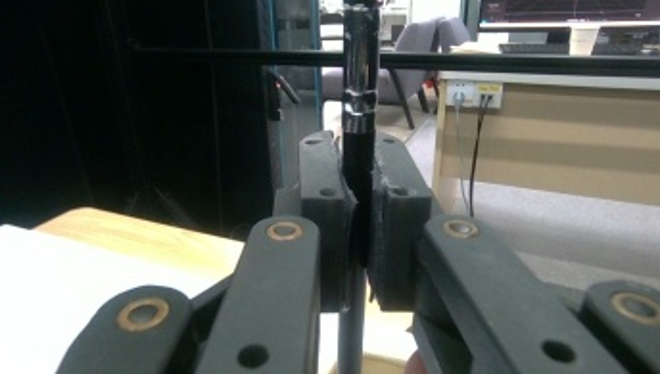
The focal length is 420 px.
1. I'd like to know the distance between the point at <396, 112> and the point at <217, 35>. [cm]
Approximately 262.9 cm
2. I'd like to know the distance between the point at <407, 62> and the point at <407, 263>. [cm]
Approximately 101.2 cm
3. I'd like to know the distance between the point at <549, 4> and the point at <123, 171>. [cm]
Approximately 169.8 cm
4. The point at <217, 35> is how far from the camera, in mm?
Approximately 1306 mm
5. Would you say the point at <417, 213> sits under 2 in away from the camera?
No
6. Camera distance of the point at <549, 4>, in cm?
Approximately 157.1 cm
